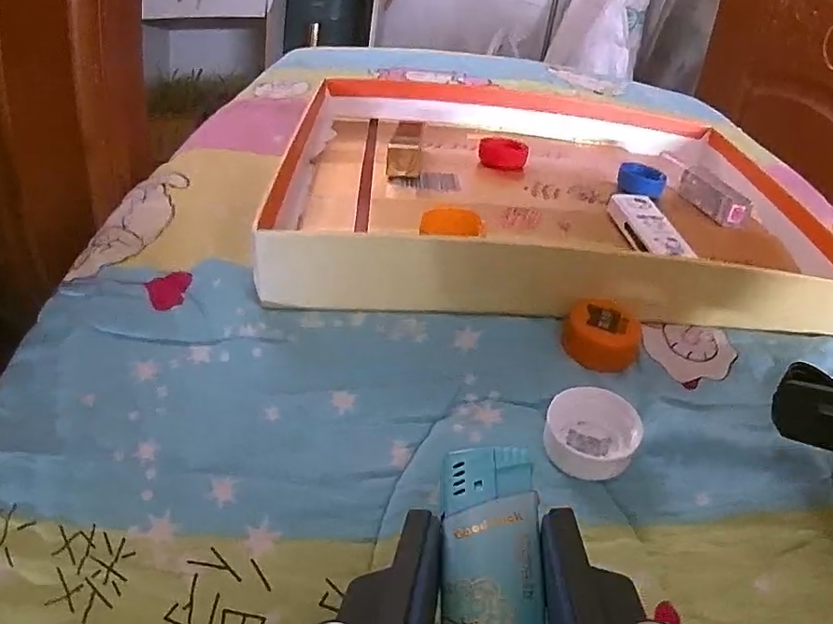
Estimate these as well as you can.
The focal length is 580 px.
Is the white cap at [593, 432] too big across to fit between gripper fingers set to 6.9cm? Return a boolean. false
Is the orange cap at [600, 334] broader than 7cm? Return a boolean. false
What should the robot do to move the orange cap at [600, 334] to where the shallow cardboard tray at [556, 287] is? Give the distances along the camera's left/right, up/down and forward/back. 1.5cm to the left, 1.9cm up and 1.1cm forward
